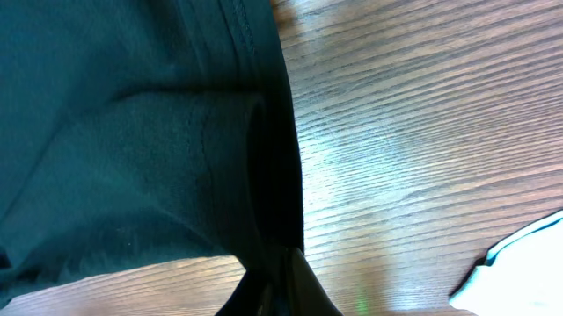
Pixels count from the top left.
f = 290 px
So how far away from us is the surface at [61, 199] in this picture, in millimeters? It's 238 mm away.
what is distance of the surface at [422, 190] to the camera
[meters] I'd say 0.202 m.
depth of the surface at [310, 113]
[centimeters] That's 18.1 cm.
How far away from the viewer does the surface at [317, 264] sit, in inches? I'd estimate 10.3 in.
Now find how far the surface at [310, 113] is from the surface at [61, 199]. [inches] 8.7 in or so.
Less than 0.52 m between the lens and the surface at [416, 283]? yep
